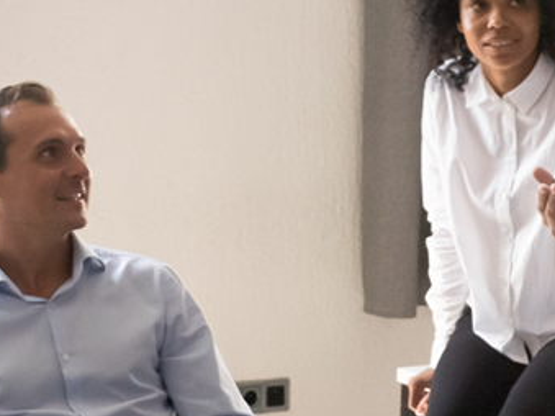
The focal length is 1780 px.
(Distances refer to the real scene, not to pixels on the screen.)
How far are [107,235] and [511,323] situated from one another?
1.13 m

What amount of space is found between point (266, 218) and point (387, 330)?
426 millimetres

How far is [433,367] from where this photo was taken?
10.1 feet

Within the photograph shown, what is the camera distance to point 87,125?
3.82 meters

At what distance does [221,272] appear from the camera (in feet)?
13.2

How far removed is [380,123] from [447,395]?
3.82ft

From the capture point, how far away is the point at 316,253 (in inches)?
162

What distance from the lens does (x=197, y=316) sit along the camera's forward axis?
257cm

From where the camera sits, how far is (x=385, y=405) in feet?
13.9

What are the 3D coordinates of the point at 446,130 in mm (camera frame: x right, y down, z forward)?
(300, -138, 3148)

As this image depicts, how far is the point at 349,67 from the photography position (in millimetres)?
4111

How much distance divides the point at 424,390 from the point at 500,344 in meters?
0.16

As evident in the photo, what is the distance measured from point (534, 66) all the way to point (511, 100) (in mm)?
83

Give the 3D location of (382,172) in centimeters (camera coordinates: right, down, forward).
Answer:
(24, -8, 403)

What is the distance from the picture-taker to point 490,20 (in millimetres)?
3028

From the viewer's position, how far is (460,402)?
295 centimetres

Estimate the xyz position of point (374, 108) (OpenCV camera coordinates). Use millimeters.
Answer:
(220, -224, 4035)
